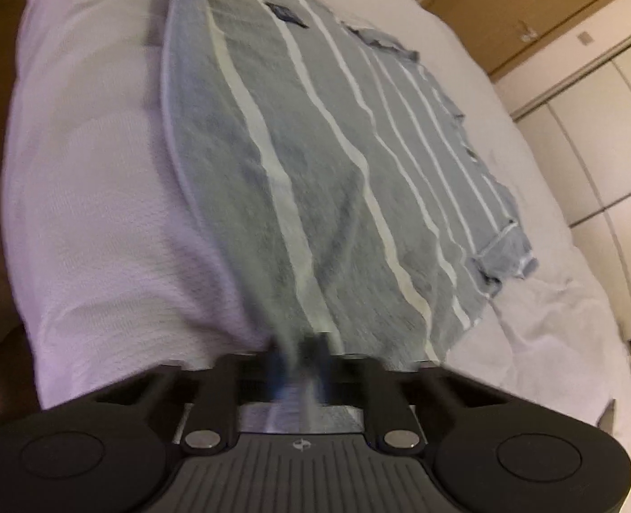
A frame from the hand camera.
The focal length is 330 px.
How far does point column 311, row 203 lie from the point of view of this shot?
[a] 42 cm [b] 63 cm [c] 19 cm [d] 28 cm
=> c
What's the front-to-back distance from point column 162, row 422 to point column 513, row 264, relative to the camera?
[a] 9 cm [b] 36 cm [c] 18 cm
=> b
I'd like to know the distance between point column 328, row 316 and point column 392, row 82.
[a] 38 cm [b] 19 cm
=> a
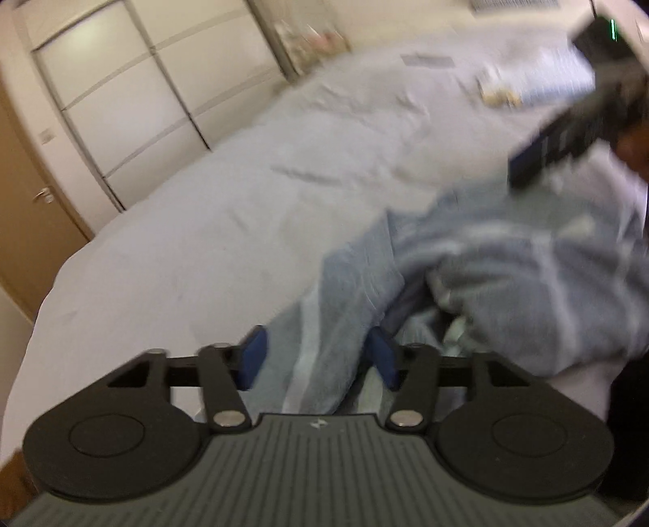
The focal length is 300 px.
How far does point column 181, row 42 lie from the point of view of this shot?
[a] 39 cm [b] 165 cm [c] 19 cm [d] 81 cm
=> b
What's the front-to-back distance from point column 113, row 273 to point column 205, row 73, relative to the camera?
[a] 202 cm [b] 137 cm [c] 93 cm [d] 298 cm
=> b
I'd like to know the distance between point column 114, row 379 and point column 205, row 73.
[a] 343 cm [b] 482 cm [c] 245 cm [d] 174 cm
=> c
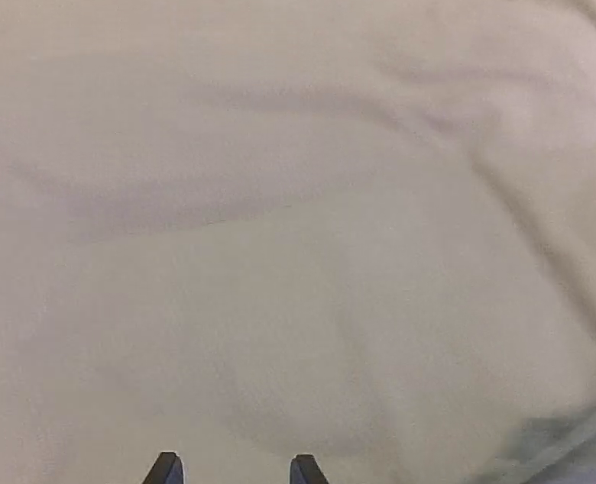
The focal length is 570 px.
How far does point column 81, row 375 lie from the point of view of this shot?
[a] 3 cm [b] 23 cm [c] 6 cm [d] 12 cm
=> b
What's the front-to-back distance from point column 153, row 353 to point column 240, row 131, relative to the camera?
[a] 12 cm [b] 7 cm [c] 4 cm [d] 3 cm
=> a
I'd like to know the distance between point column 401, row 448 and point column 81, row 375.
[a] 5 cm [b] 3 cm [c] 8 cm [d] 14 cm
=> d
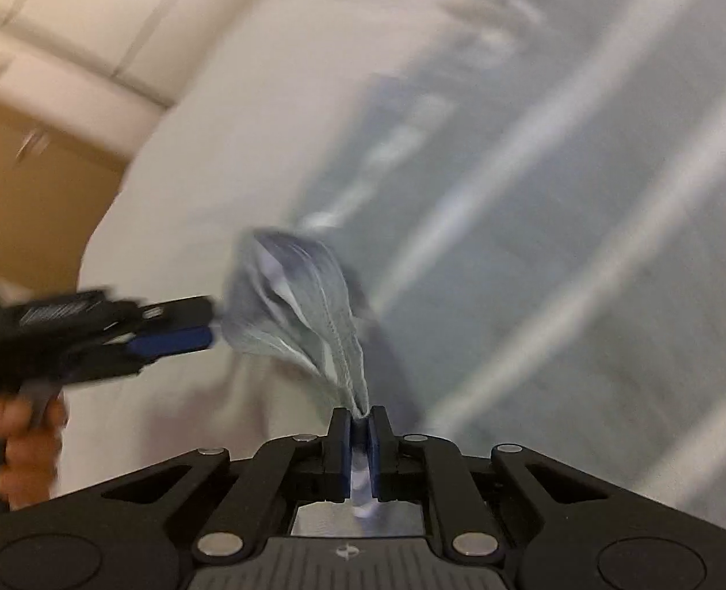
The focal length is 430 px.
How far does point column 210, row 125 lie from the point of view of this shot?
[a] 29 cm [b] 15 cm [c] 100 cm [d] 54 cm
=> d
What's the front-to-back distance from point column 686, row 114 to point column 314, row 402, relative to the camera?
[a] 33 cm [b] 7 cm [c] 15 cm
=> b
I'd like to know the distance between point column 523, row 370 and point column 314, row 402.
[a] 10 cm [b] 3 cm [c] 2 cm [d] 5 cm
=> a
